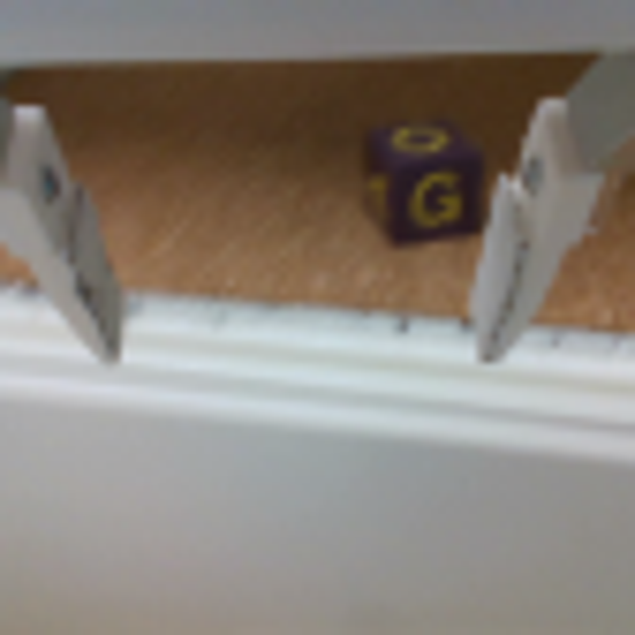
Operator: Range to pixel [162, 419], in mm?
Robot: 268mm
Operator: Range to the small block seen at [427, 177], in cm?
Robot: 28.2cm
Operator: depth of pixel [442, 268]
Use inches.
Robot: 11.1in
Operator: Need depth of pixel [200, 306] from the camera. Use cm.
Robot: 27.8cm
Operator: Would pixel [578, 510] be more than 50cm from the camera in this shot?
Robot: no
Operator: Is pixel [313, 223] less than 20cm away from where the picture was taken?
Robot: no
